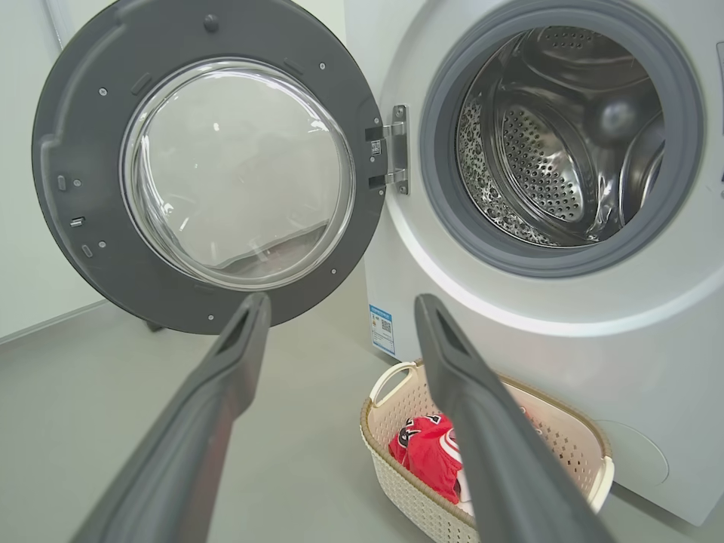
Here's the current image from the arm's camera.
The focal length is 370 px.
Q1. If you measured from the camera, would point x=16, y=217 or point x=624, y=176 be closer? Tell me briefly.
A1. point x=624, y=176

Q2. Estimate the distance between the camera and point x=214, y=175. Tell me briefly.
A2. 0.426 m from the camera.

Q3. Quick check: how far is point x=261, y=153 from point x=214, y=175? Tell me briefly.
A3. approx 0.063 m

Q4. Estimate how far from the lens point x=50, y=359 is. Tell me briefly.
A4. About 0.902 m.

